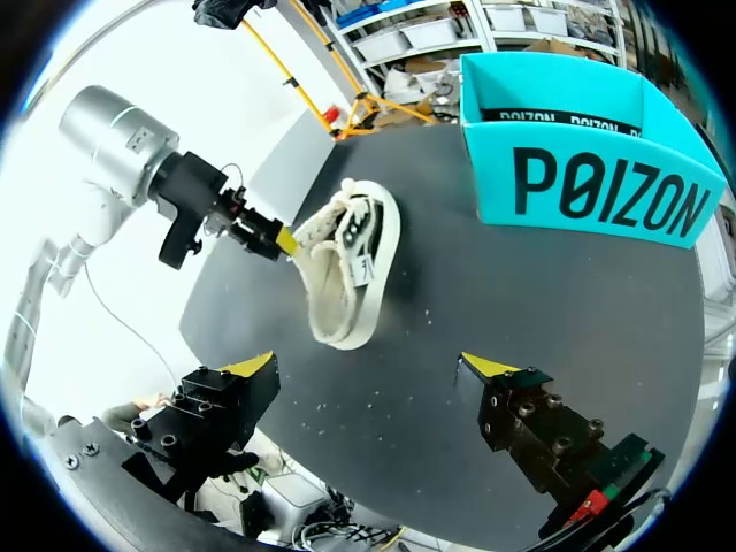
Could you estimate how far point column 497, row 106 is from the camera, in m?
0.344 metres.
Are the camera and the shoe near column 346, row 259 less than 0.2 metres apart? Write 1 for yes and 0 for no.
0
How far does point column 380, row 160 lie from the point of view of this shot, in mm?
476 millimetres.
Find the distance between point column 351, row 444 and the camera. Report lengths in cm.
24.4 centimetres.
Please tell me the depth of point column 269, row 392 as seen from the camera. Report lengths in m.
0.100 metres.
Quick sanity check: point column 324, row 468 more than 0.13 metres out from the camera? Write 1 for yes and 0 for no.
1
